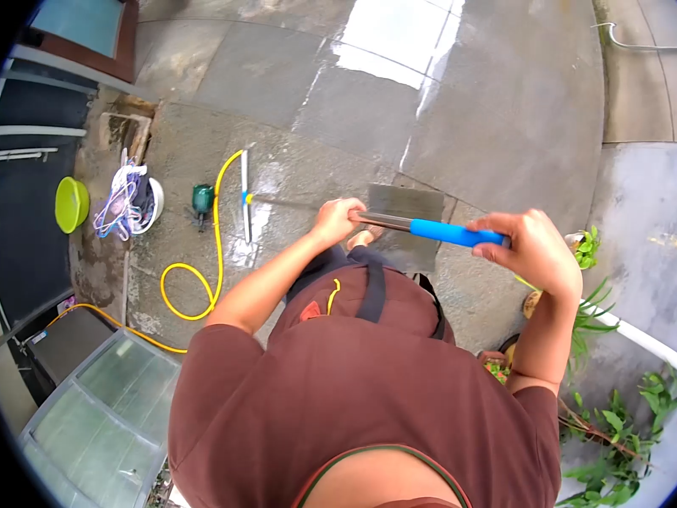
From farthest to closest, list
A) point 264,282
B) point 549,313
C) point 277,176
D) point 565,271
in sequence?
point 277,176, point 264,282, point 549,313, point 565,271

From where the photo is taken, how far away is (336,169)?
1.278 metres

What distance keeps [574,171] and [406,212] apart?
1.392m

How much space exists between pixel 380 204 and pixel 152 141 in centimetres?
145.3

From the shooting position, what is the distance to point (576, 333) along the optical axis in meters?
1.020

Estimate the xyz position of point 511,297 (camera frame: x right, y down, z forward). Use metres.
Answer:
(1.173, 0.315, 1.482)

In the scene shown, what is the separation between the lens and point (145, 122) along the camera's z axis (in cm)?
109.0

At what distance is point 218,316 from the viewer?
0.374 metres

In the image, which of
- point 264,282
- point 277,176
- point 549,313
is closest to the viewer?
point 549,313

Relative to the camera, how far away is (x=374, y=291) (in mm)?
386

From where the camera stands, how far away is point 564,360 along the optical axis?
0.796 ft

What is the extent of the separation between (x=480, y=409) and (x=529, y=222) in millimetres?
210

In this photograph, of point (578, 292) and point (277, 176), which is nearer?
point (578, 292)

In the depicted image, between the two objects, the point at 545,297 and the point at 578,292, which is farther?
the point at 545,297

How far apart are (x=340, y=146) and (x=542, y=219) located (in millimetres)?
1177

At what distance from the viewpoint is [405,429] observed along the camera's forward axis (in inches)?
7.91

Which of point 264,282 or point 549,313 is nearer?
point 549,313

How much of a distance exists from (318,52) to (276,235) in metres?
1.034

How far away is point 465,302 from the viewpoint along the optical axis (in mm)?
1489

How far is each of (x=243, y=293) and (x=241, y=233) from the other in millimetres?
996

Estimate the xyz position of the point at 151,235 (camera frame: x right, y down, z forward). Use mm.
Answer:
(-1185, -95, 1327)

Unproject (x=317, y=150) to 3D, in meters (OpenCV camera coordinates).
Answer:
(-0.116, -0.521, 1.250)

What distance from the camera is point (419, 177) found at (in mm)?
1294
